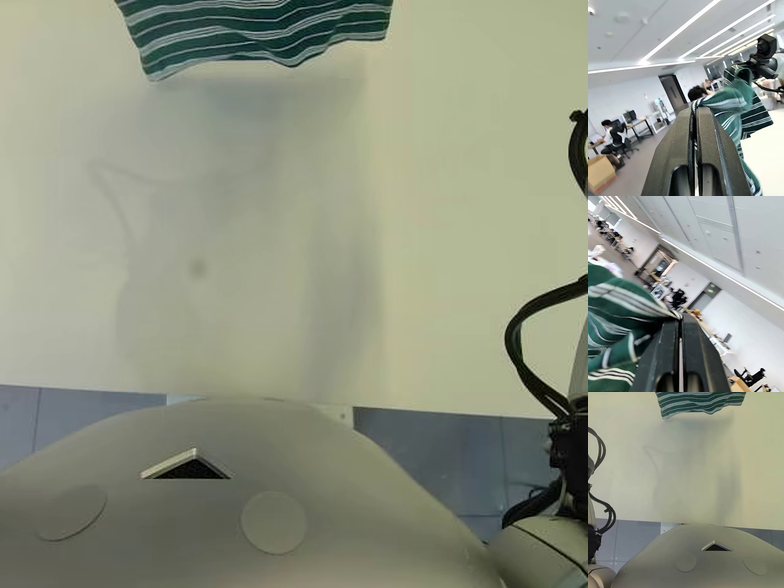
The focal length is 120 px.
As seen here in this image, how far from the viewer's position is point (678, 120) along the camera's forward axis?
0.076 m

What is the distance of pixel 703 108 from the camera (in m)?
0.089

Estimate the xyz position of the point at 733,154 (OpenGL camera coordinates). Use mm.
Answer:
(21, -26, -55)

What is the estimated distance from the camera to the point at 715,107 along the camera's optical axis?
0.110 meters

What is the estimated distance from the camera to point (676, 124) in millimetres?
72

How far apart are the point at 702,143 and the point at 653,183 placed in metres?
0.026

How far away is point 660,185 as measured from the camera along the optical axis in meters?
0.045

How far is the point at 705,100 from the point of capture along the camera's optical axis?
0.107 meters

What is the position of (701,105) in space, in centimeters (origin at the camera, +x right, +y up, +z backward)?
(1.3, -0.6, -10.3)

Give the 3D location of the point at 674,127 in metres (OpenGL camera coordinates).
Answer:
(-0.007, -0.017, -0.071)

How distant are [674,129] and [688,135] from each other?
1.0cm

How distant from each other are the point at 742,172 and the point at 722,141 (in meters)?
0.015

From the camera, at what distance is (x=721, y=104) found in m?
0.112

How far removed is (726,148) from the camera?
57mm

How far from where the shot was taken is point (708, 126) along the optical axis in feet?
0.218

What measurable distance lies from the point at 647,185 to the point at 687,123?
35 mm
